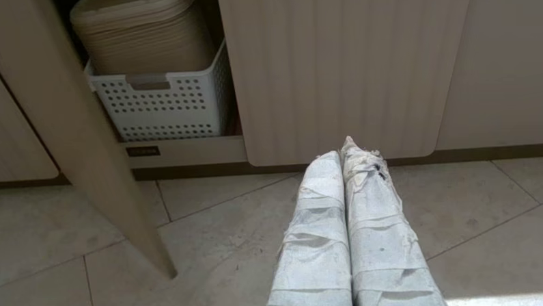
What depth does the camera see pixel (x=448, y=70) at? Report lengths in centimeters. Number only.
80.8
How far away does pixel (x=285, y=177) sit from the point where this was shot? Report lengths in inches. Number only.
40.1
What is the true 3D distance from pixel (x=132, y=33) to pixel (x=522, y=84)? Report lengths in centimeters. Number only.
75.5
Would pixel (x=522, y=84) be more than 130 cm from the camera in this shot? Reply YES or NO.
NO.
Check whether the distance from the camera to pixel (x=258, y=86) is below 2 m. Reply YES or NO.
YES.
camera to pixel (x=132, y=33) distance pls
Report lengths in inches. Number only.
32.9
